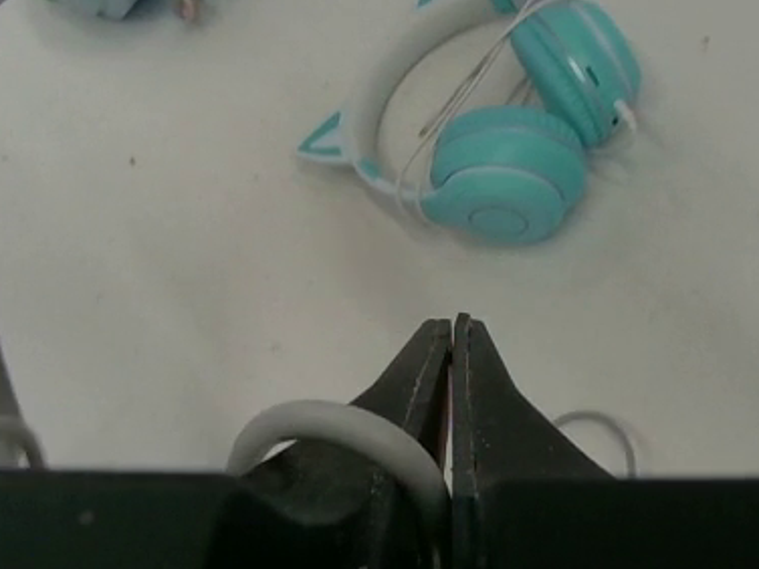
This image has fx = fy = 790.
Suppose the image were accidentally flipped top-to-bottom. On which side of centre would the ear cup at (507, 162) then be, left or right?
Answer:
right
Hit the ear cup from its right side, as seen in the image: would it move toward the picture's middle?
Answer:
yes
